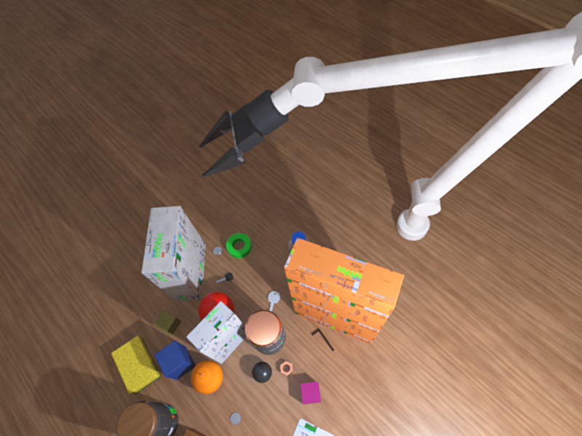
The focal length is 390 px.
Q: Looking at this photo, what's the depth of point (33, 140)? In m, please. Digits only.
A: 1.20
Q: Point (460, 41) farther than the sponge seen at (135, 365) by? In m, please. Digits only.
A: 0.42
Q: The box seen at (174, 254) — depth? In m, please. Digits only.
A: 0.76
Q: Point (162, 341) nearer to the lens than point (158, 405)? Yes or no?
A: no
